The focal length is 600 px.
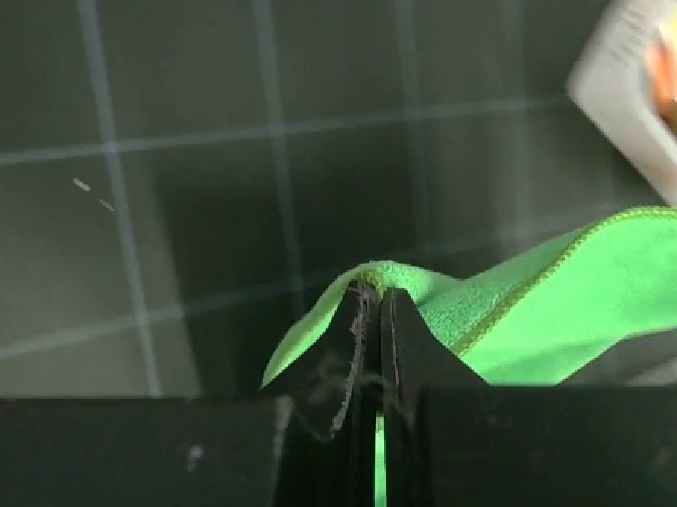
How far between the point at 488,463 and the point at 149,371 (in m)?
0.393

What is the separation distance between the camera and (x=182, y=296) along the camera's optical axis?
0.400 meters

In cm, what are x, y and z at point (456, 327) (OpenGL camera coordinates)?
(3.4, -2.1, -17.0)

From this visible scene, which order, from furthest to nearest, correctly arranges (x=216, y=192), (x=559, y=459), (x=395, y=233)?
(x=395, y=233), (x=216, y=192), (x=559, y=459)

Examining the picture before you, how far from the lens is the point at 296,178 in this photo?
42.0 cm

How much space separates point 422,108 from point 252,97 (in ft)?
0.439

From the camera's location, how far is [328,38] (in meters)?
0.415

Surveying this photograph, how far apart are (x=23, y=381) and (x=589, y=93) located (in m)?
0.466

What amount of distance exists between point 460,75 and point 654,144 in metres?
0.169

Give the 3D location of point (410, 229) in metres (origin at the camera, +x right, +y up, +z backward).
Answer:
(0.057, 0.019, -0.465)

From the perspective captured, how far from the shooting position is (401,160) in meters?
0.453

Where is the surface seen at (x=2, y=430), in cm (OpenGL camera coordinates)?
(-1.9, -1.0, -3.5)

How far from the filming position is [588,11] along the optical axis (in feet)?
1.673

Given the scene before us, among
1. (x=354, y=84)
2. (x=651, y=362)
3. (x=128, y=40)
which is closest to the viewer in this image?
(x=128, y=40)

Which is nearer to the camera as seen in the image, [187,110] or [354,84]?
[187,110]

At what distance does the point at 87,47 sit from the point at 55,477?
37.2cm

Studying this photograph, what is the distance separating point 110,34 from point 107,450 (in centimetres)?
37.4

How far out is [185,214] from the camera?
39.3 cm

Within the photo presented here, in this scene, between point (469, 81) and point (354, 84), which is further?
point (469, 81)

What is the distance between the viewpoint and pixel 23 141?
35.0 centimetres

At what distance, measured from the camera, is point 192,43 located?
37.8cm

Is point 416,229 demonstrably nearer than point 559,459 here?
No

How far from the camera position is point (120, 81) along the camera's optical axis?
0.365 meters
